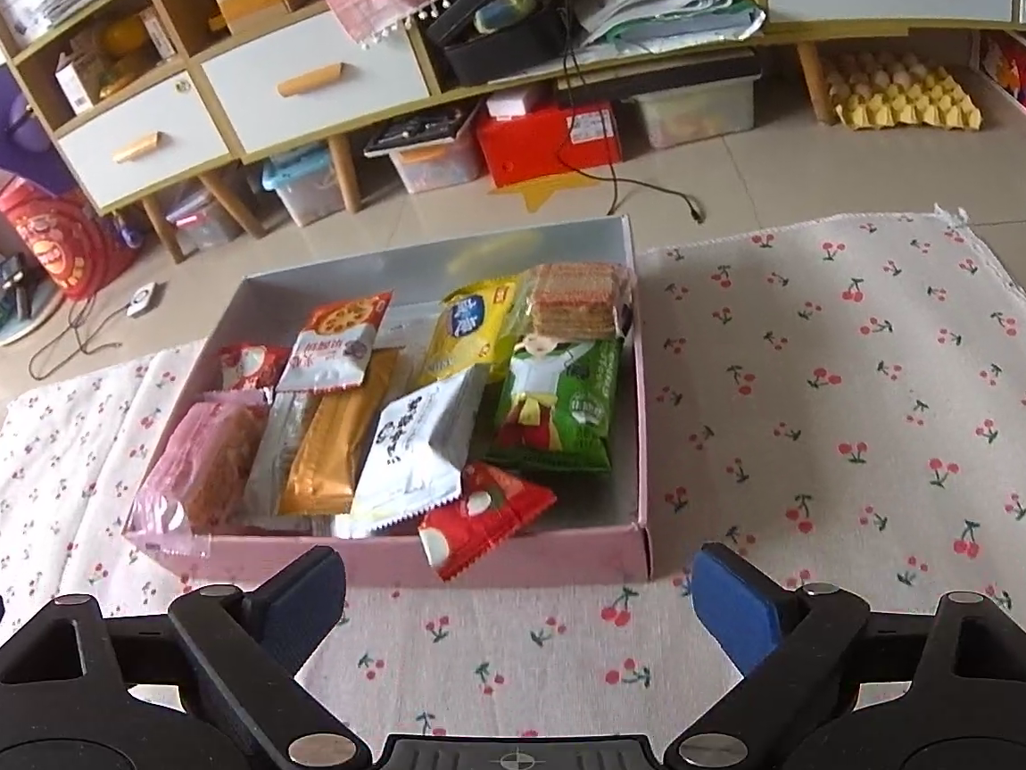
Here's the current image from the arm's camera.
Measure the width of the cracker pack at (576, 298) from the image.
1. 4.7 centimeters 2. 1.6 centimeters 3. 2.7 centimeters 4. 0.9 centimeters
1
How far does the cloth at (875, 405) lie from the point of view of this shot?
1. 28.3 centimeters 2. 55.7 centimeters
1
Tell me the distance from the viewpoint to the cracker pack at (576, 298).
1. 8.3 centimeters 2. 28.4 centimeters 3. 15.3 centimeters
2
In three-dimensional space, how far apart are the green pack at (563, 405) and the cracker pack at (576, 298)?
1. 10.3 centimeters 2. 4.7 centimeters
2
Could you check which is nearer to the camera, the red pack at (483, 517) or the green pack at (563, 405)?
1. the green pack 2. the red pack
2
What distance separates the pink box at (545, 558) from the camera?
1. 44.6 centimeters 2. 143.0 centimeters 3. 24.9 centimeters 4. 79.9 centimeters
3
